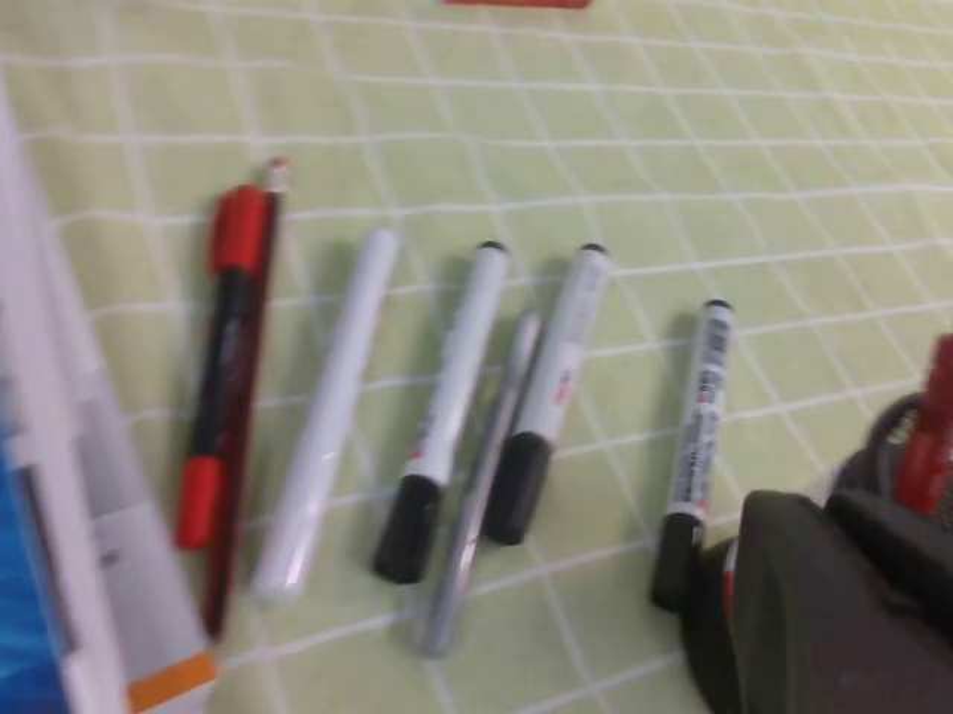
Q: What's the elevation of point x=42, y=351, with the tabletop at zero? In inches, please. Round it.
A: 1
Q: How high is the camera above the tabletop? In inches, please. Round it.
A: 10
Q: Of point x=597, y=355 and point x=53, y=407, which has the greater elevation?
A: point x=53, y=407
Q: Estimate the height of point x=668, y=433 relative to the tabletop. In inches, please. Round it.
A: 0
